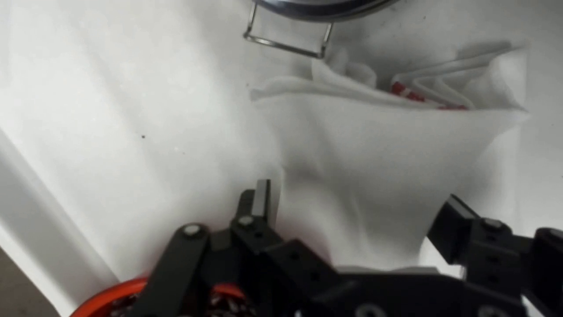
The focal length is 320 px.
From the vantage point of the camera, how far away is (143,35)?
166 millimetres

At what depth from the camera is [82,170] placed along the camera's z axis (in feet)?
0.653

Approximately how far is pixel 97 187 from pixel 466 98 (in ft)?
0.710

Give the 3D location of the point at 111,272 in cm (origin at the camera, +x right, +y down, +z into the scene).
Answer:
(-12.0, 8.0, 22.8)

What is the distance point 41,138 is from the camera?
0.193m

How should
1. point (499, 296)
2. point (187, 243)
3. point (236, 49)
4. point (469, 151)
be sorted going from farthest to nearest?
point (236, 49)
point (469, 151)
point (187, 243)
point (499, 296)

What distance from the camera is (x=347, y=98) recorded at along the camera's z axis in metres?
0.145

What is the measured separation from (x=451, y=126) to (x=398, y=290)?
80 mm

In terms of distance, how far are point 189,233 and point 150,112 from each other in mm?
97

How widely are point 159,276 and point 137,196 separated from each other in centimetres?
12.7

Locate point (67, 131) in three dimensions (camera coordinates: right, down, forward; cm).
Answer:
(-12.6, -1.6, 19.0)

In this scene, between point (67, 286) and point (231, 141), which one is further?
point (67, 286)

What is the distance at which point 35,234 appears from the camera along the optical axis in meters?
0.203

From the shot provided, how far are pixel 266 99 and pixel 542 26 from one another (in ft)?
0.444

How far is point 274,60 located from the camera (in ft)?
0.545

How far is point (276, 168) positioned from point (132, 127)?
8.6cm

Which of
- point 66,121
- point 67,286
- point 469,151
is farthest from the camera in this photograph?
point 67,286

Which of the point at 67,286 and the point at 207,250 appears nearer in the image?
the point at 207,250

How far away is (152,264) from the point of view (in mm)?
225

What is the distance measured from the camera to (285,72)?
6.62 inches

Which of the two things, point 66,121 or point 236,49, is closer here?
point 236,49

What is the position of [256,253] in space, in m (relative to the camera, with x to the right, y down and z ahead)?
(-0.008, 0.029, 0.100)

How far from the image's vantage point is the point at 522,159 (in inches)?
7.02
